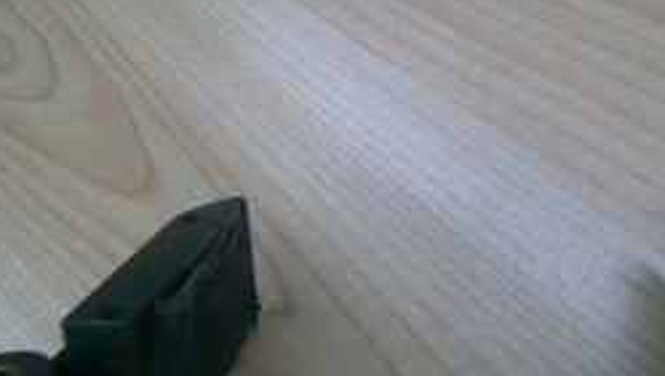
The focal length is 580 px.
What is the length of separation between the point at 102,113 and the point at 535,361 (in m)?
0.108

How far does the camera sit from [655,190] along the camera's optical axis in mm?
115

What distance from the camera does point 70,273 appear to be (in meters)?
0.122

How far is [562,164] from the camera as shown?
121 mm

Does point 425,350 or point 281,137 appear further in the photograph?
point 281,137

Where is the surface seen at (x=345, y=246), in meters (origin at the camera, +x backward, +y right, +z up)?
(-0.117, 0.003, -0.012)

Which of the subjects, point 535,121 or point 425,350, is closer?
point 425,350

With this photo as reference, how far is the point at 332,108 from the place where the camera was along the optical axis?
0.440 feet

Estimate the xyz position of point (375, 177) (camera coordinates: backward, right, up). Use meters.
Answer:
(-0.124, 0.009, 0.002)

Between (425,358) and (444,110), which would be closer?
(425,358)

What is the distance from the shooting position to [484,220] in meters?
0.116

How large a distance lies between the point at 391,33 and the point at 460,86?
0.076ft

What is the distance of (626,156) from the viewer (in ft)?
0.393

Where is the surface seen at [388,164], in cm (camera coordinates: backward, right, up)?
(-12.5, 1.2, 0.5)

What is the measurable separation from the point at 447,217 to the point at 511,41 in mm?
51

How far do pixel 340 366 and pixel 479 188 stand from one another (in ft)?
0.151

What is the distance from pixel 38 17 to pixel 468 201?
11.7cm

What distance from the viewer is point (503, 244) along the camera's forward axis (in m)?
0.113

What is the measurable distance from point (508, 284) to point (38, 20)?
0.131 meters

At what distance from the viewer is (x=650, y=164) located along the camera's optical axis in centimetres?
11.8

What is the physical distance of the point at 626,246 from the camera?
0.110m
